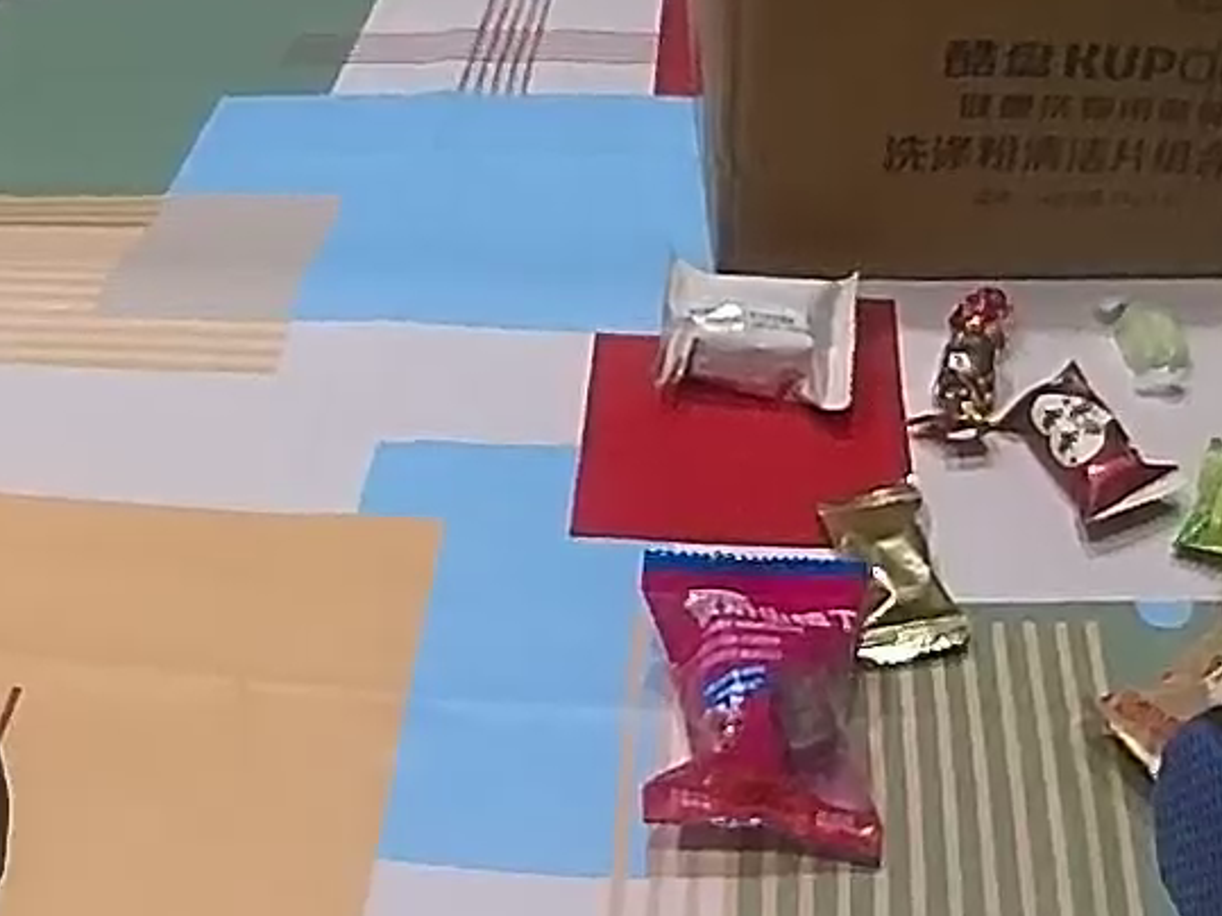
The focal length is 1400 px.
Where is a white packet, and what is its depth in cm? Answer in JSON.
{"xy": [758, 336], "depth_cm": 40.4}
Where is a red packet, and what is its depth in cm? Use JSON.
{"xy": [762, 706], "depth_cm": 29.5}
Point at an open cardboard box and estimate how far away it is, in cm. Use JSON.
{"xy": [1053, 48], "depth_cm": 39.3}
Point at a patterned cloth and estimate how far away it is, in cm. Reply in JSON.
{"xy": [55, 592], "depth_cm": 36.4}
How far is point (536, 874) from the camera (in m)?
0.296
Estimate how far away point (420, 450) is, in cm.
40.4
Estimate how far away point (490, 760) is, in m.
0.321
